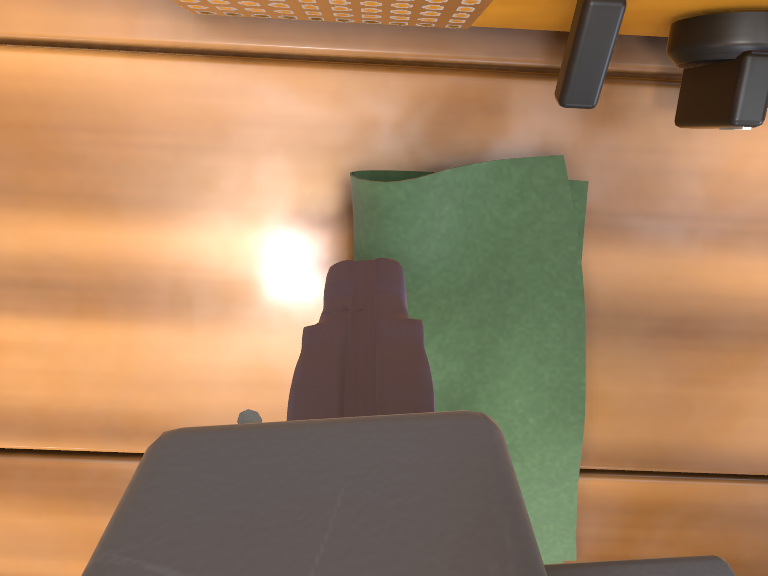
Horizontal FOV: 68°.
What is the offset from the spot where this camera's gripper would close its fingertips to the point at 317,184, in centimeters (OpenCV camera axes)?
(-1.8, -3.5, 2.8)

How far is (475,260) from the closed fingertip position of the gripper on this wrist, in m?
0.051

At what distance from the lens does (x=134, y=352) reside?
0.212 m

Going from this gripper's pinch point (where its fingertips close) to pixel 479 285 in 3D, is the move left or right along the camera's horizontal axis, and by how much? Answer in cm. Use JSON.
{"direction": "right", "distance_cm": 3.9}

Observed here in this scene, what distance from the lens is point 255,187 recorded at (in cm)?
19.7

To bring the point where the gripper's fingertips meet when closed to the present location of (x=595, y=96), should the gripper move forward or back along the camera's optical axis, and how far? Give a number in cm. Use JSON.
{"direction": "back", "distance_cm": 3.0}

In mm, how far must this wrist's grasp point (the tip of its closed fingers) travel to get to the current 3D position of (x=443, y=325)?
49

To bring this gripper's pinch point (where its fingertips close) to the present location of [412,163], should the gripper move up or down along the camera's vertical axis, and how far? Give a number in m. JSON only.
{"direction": "up", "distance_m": 0.042}

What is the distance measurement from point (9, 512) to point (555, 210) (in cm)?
24.3

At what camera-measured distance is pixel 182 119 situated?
7.51 inches

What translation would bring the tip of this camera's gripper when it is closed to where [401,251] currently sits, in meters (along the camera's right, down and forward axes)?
(0.011, -0.012, 0.025)

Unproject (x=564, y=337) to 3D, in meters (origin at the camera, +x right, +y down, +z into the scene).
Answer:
(0.067, 0.018, 0.210)

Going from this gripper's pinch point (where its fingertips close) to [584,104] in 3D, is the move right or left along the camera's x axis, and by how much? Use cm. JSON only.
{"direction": "right", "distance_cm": 5.4}

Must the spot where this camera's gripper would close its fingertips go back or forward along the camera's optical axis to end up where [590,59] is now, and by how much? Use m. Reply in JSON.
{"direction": "back", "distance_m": 0.036}

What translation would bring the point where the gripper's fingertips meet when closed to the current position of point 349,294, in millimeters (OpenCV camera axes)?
(-4, 2, -25)

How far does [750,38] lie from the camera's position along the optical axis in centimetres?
13.5

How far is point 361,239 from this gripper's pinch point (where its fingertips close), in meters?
0.031

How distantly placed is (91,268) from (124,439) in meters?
0.068

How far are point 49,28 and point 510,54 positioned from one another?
0.489 ft

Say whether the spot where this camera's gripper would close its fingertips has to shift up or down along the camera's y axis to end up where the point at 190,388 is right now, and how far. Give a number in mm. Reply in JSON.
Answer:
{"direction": "down", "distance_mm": 39}
